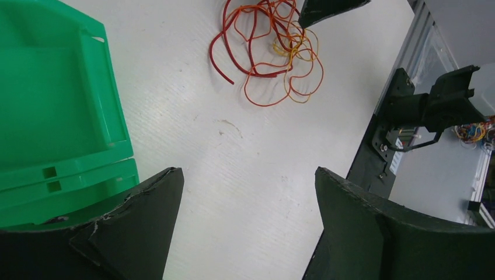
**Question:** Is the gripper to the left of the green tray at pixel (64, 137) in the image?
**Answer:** No.

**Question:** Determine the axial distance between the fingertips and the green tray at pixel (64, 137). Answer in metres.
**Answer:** 0.065 m.

